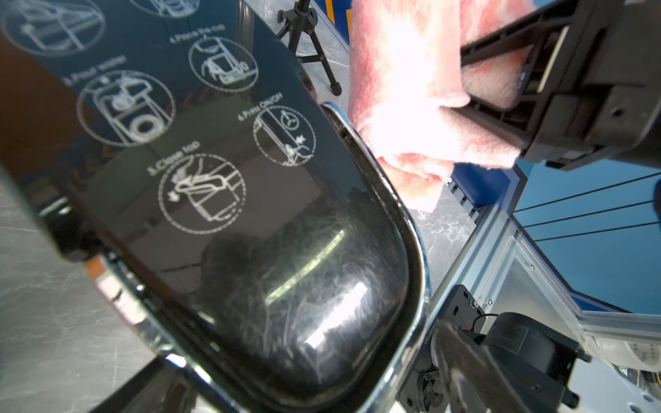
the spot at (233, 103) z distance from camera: 0.082m
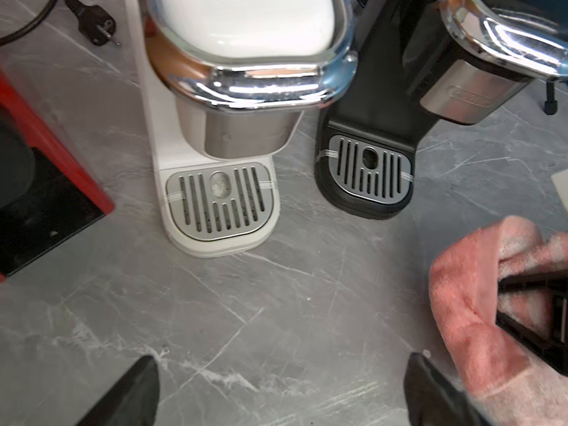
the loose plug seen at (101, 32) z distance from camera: 0.361m
